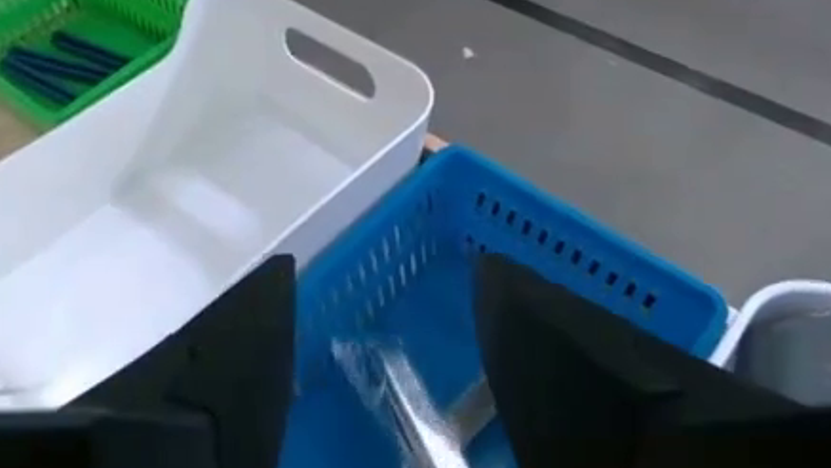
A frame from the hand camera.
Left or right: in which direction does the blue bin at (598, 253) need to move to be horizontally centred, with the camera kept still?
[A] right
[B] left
B
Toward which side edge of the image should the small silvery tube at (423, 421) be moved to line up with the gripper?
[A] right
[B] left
B
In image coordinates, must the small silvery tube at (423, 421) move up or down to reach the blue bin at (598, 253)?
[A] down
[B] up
B
